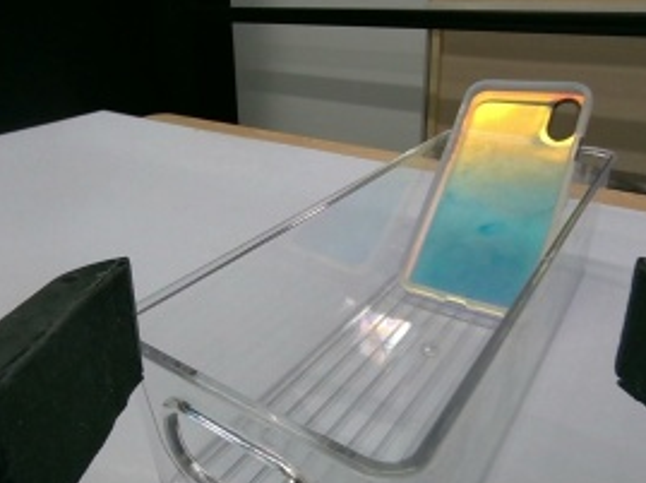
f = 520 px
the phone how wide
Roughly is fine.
My estimate is 73 mm.

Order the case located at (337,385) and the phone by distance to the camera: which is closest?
Closer: the case

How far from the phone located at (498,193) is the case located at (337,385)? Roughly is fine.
Looks like 146 mm.

